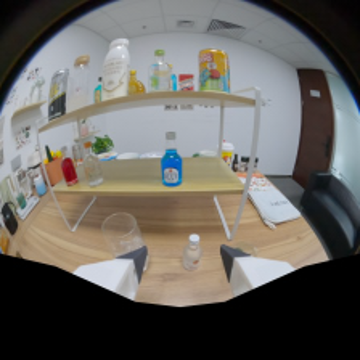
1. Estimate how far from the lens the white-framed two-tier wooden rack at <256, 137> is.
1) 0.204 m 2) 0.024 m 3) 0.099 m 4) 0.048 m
1
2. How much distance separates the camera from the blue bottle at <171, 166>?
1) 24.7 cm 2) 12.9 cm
1
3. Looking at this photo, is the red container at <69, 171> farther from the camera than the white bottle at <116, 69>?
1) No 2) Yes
2
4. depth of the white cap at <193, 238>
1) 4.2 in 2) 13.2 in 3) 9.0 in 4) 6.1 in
3
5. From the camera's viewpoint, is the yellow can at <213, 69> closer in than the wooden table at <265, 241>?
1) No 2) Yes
2
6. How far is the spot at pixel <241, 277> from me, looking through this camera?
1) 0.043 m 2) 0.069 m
2
